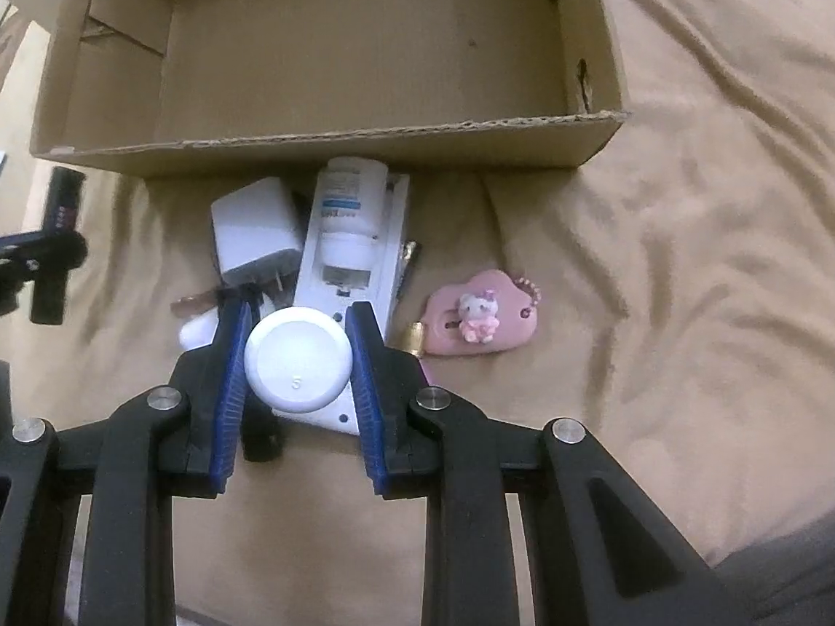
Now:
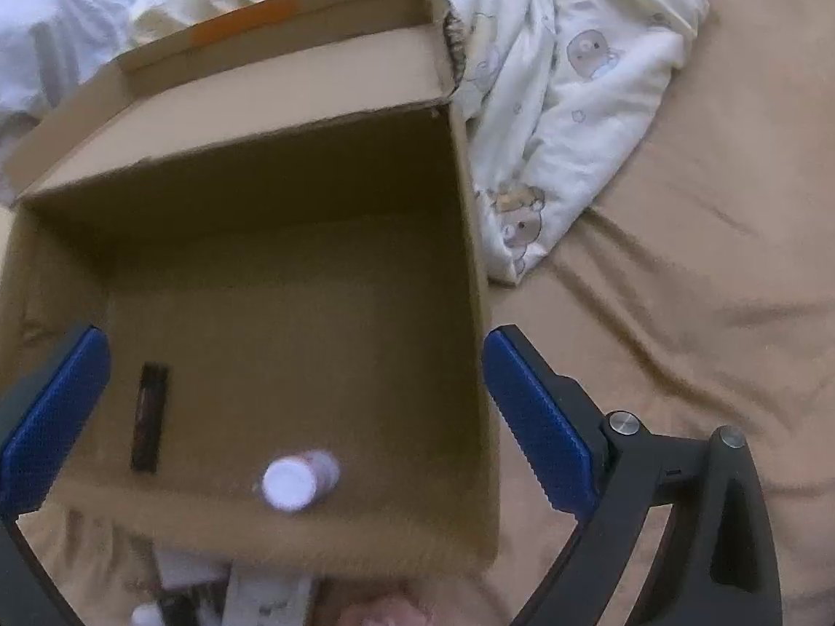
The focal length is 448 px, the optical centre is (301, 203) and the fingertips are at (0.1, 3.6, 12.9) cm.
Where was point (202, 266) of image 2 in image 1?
out of view
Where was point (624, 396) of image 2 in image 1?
[694, 94]
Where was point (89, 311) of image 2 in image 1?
[156, 17]
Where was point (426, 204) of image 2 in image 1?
out of view
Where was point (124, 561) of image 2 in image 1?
[172, 279]
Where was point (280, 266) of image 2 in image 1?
out of view
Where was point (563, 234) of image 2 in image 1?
out of view
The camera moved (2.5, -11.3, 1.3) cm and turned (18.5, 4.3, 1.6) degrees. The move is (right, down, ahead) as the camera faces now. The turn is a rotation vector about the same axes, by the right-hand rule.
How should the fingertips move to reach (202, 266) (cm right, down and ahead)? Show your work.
Same point in image 1: out of view, so can't triangulate
Depth: about 30.9 cm
Right of the camera: about -7.0 cm
Down from the camera: about 4.5 cm
Offset = (right, down, depth) - fingertips = (-7.0, 4.5, 30.9) - (0.1, 3.6, 12.9) = (-7.1, 0.9, 18.0) cm
If I closed now, would that point be between the fingertips? no
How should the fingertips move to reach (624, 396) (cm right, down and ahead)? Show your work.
Same point in image 1: (694, 94)
Lens distortion: too large to triangulate
Depth: about 17.9 cm
Right of the camera: about 17.5 cm
Down from the camera: about 10.4 cm
Offset = (right, down, depth) - fingertips = (17.5, 10.4, 17.9) - (0.1, 3.6, 12.9) = (17.4, 6.8, 5.0) cm
If I closed now, would that point be between the fingertips? no
